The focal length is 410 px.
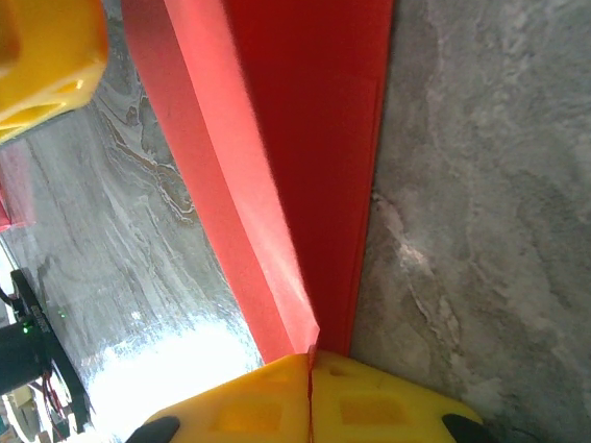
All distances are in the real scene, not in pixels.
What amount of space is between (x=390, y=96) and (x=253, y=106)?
1.04 inches

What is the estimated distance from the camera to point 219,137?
3.86 inches

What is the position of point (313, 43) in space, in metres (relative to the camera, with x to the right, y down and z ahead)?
(0.003, -0.029, 0.067)

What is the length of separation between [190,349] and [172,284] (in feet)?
0.08

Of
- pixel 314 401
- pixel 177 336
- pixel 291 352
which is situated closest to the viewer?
pixel 314 401

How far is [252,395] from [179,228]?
0.237 feet

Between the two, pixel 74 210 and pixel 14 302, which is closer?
pixel 74 210

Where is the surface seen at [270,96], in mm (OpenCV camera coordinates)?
(-5, -23, 74)

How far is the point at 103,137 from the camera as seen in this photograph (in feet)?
0.53

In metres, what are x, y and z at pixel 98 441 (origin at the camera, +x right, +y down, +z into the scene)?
(-0.176, 0.197, 0.369)

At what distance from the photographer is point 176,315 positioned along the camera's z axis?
5.99 inches

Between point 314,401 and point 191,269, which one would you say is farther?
point 191,269

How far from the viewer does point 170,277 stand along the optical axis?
14.8 cm

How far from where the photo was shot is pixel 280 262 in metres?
0.09

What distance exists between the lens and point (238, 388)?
74 mm

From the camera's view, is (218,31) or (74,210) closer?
(218,31)

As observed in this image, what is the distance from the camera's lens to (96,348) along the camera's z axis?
27.3 centimetres

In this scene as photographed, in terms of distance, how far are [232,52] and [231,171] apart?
0.03m

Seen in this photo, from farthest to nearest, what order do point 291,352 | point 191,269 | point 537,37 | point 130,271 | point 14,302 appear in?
point 14,302 > point 130,271 > point 191,269 > point 291,352 > point 537,37

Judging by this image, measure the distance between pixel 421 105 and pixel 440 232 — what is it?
20 millimetres

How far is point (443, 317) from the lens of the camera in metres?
0.07

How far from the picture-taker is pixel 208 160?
0.11m
